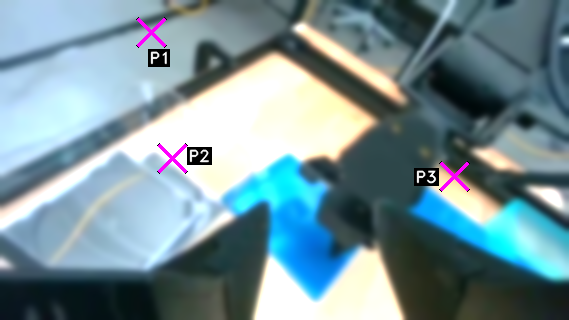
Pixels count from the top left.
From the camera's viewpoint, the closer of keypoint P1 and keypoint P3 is keypoint P3.
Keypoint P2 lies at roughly 40 cm from the camera.
